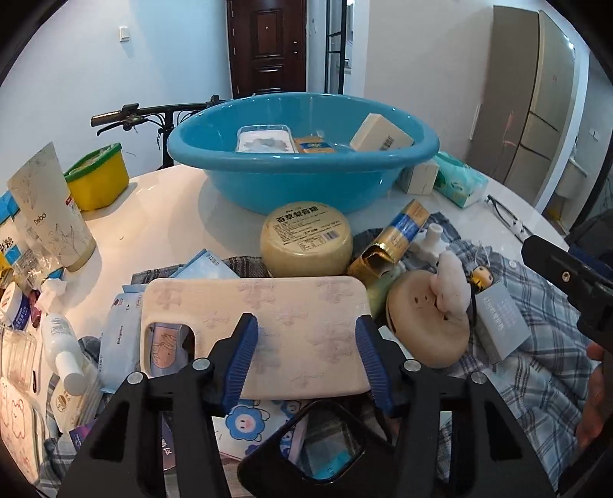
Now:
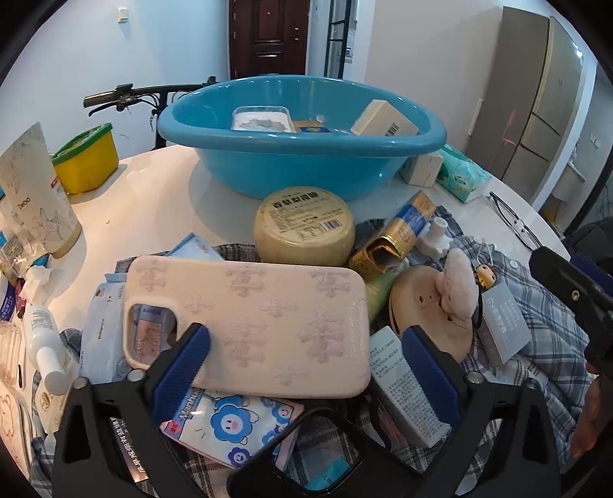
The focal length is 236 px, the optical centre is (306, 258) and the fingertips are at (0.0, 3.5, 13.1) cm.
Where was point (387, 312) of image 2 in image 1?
[385, 314]
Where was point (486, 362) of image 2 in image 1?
[485, 359]
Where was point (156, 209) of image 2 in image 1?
[168, 225]
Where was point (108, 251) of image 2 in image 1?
[123, 265]
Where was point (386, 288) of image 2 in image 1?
[384, 291]
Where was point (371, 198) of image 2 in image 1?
[370, 209]
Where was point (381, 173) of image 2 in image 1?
[377, 185]
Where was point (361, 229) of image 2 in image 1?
[360, 238]
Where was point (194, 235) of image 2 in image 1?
[206, 251]
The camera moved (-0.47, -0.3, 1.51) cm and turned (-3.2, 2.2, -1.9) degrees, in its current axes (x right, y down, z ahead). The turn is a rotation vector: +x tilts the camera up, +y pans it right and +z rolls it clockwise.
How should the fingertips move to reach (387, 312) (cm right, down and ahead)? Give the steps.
In image 1: (385, 314)
Lens distortion: small
Corrected for the turn = (385, 314) rotated by (3.2, -2.2, 1.9) degrees = (373, 302)
Disparity in x = 373 - 387 = -14 px
Pixels from centre = 373 - 306 = 67 px
Depth = (focal length * move right - pixels from centre * move ahead) / disparity = (236 * (-0.47) - 67 * 1.51) / (-14) = (-110.92 - 101.17) / (-14) = -212.09 / (-14) = 15.1 cm
Right of the camera ≈ 5.6 cm
Down from the camera ≈ 3.7 cm
Offset = (right, down, depth) - fingertips = (5.6, 3.7, 15.1) - (0.0, 3.5, 13.1) = (5.6, 0.2, 2.0) cm
Is that point where the fingertips would close? no
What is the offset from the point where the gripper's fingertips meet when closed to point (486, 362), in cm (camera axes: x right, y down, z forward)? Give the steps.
In image 1: (485, 359)
Lens distortion: too large to triangulate
Estimated depth ≈ 13.6 cm
Right of the camera ≈ 14.7 cm
Down from the camera ≈ 8.4 cm
Offset = (right, down, depth) - fingertips = (14.7, 8.4, 13.6) - (0.0, 3.5, 13.1) = (14.7, 4.9, 0.5) cm
Is that point where the fingertips would close? no
